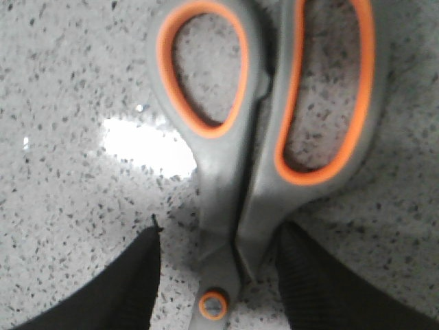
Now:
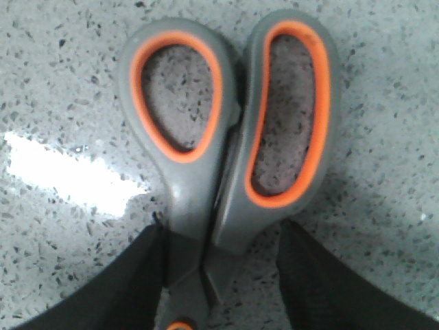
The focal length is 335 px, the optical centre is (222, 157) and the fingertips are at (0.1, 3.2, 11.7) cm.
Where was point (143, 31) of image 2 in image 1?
[167, 3]
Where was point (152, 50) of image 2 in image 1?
[179, 22]
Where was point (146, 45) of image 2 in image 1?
[171, 17]
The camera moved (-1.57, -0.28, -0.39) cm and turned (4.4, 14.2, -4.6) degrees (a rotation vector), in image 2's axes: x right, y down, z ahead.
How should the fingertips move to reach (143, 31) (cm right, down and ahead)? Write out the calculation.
Same point in image 1: (167, 3)
Lens distortion: small
With the camera's turn undone = (167, 3) rotated by (-4.4, -14.2, 4.6) degrees = (92, 16)
Parallax in x = 92 - 143 = -51 px
Pixels from centre = 92 - 222 = -130 px
Depth = (focal length · move right - pixels from centre · move ahead) / parallax = (335 · (-1.57) - (-130) · (-0.39)) / (-51) = (-525.95 - 50.7) / (-51) = -576.65 / (-51) = 11.3 cm
Right of the camera = (x - centre x) · depth / focal length = (143 - 222) · 11.3 / 335 = -2.7 cm
Down from the camera = (y - centre y) · depth / focal length = (31 - 157) · 11.3 / 335 = -4.3 cm
From the fingertips = (right, down, depth) - fingertips = (-2.7, -4.3, 11.3) - (0.1, 3.2, 11.7) = (-2.8, -7.5, -0.4) cm
Between the fingers? no
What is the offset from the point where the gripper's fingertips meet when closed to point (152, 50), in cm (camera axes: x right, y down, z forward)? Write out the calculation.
Same point in image 1: (179, 22)
Lens distortion: small
With the camera's turn undone = (179, 22) rotated by (-4.4, -14.2, 4.6) degrees = (103, 38)
Parallax in x = 103 - 152 = -49 px
Pixels from centre = 103 - 222 = -119 px
Depth = (focal length · move right - pixels from centre · move ahead) / parallax = (335 · (-1.57) - (-119) · (-0.39)) / (-49) = (-525.95 - 46.41) / (-49) = -572.36 / (-49) = 11.7 cm
Right of the camera = (x - centre x) · depth / focal length = (152 - 222) · 11.7 / 335 = -2.4 cm
Down from the camera = (y - centre y) · depth / focal length = (50 - 157) · 11.7 / 335 = -3.7 cm
From the fingertips = (right, down, depth) - fingertips = (-2.4, -3.7, 11.7) - (0.1, 3.2, 11.7) = (-2.5, -6.9, 0.0) cm
Between the fingers? no
